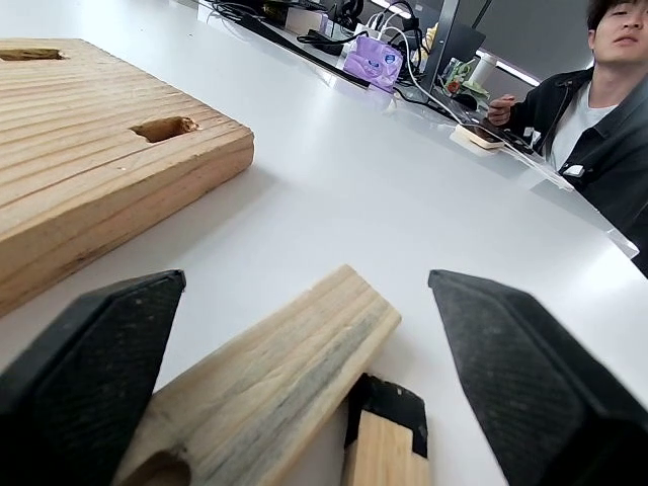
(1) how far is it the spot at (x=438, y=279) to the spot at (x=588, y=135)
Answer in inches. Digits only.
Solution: 41.7
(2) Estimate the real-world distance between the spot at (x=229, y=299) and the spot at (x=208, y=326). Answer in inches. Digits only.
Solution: 0.6
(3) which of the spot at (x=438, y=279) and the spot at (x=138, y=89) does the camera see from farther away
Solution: spot at (x=138, y=89)
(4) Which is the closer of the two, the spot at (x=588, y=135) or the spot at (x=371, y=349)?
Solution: spot at (x=371, y=349)
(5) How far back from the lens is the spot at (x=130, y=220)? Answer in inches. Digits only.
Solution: 5.2
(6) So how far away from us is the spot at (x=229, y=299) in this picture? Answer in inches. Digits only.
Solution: 5.3
